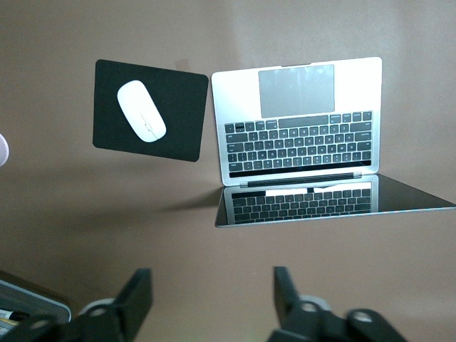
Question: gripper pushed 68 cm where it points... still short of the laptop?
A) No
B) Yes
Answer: A

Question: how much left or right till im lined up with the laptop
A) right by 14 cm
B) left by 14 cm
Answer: A

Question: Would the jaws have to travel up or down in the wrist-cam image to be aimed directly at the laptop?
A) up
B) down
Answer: A

